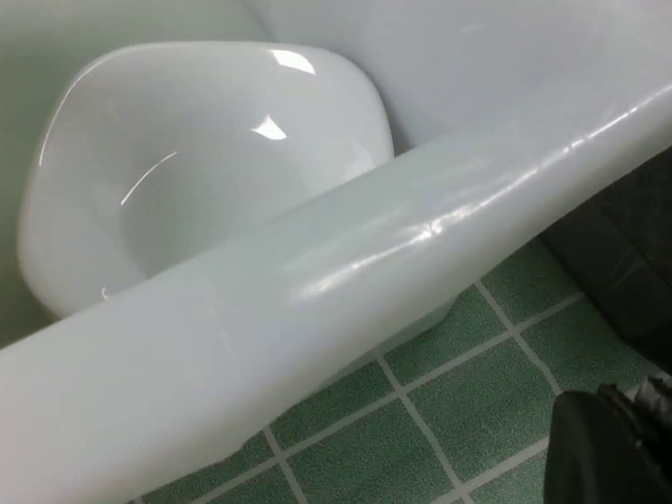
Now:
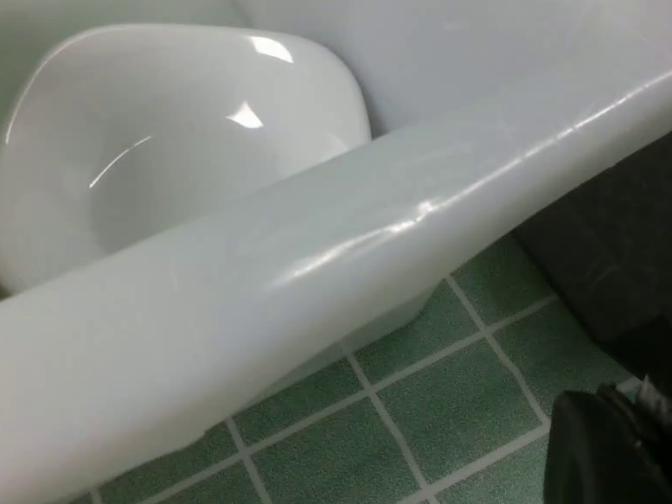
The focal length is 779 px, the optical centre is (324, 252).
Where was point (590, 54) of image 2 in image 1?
[602, 65]
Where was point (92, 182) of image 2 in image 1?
[123, 199]
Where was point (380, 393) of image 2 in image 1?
[411, 395]
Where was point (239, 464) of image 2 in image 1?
[275, 468]
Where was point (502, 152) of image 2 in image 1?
[518, 166]
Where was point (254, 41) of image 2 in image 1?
[276, 54]
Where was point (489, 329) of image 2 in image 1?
[517, 329]
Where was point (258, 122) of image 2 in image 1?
[281, 133]
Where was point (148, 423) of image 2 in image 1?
[187, 438]
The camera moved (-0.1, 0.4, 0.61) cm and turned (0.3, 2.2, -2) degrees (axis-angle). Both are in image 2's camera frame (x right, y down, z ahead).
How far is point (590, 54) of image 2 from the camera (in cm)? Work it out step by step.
Same point in image 1: (602, 65)
Lens distortion: small
Without the rotation = (602, 65) rotated by (-0.3, -2.2, 2) degrees = (575, 81)
Disparity in y = 81 − 54 = 27 px
Pixels from centre = 81 − 252 = -171 px
Depth = (focal length × move down − pixels from centre × move ahead) ÷ disparity = (779 × 0.4 − (-171) × 0.61) ÷ 27 = (311.6 − (-104.31)) ÷ 27 = 415.91 ÷ 27 = 15.4 cm
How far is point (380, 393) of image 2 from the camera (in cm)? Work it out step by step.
Same point in image 1: (411, 395)
Lens distortion: small
Without the rotation = (411, 395) rotated by (-0.3, -2.2, 2) degrees = (376, 401)
Disparity in y = 401 − 393 = 8 px, too small to triangulate
Depth by eye ≈ 27.7 cm
